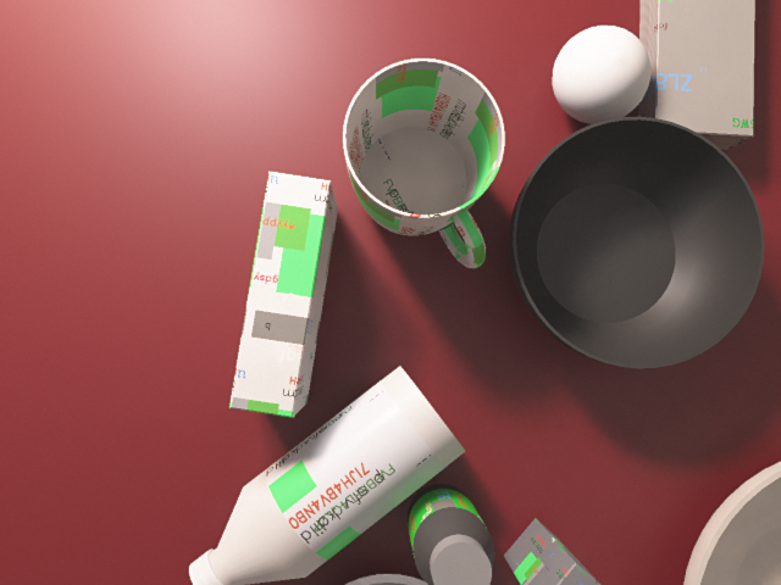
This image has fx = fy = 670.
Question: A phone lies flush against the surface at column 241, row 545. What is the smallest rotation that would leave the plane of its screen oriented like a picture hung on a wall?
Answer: roughly 54 deg

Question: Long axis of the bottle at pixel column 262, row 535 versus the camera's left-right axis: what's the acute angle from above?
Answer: roughly 37 deg

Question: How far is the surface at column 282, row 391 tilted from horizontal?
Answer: roughly 0 deg

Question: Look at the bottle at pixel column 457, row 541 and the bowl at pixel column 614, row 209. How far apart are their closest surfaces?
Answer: roughly 109 millimetres

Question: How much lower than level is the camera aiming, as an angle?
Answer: roughly 86 deg

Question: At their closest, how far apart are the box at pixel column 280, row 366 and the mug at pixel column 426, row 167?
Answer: roughly 11 millimetres

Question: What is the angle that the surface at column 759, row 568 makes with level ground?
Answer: roughly 0 deg

